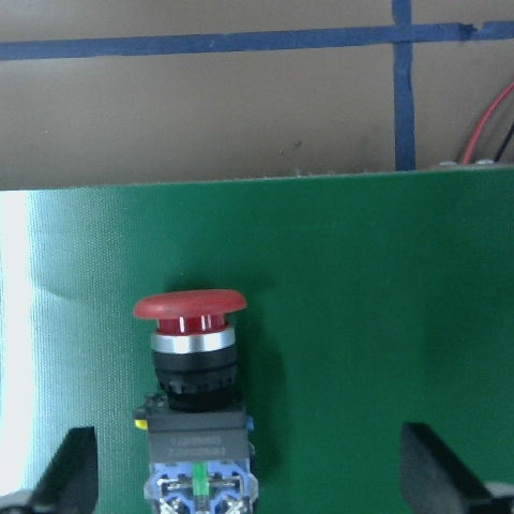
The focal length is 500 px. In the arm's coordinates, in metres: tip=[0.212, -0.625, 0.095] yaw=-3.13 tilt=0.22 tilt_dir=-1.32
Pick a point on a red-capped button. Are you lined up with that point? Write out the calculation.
Red-capped button: pixel (187, 369)
Going straight down, the gripper lands at: (245, 428)
Gap right in the image ≈ -0.020 m
Gap up in the image ≈ 0.019 m
Image right, in the arm's axes = (cos(yaw), sin(yaw)) = (cos(-3.13), sin(-3.13)) = (-1.000, -0.012)
Image up, in the arm's axes = (-sin(yaw), cos(yaw)) = (0.012, -1.000)
Move = gap right × image right + gap up × image up = -0.020 × (-1.000, -0.012) + 0.019 × (0.012, -1.000) = (0.020, -0.019) m
Goal = tip + move = (0.212, -0.625) + (0.020, -0.019) = (0.232, -0.644) m
Length of the move = √(0.020² + (-0.019)²) = 0.028 m
Lined up (within 0.02 m)? 0.028 ≥ 0.02, so no
